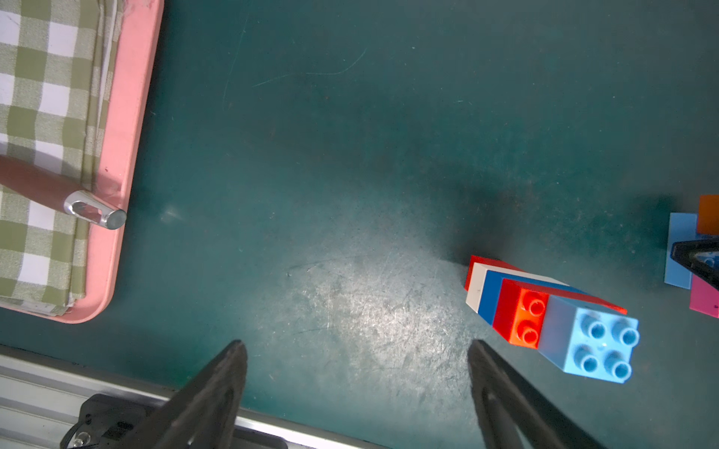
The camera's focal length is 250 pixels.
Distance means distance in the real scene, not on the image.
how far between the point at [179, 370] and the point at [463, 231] Approximately 29.9 centimetres.
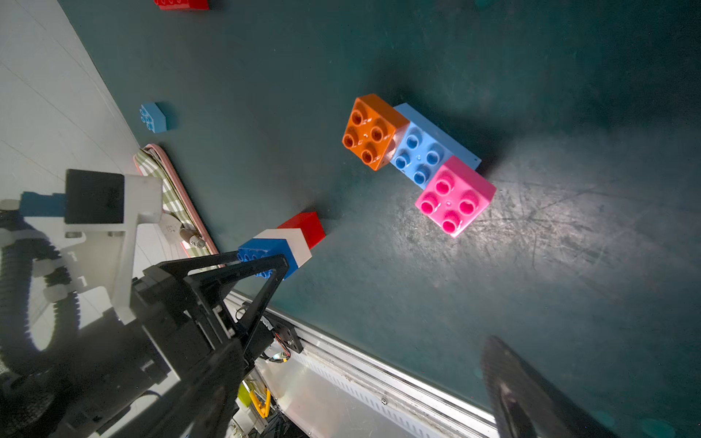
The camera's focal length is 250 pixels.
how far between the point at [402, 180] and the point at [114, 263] Approximately 20.6 centimetres.
